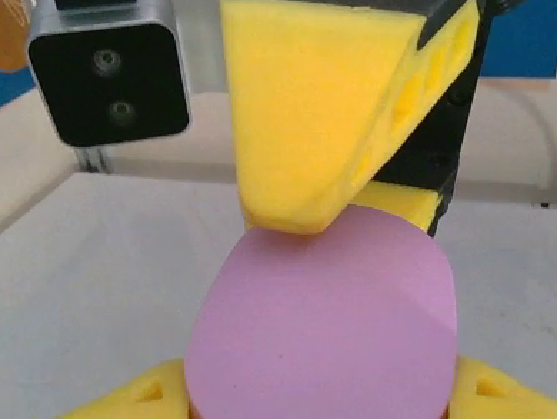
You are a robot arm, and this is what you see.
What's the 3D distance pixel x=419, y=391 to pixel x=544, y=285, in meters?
Around 0.507m.
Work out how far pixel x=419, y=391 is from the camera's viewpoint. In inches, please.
Around 2.9in.
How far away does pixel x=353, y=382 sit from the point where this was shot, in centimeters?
Around 7.5cm.
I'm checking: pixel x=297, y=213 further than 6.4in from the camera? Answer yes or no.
No.
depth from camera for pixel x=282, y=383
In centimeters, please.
Around 7.6cm.
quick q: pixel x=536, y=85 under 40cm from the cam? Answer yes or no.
No.
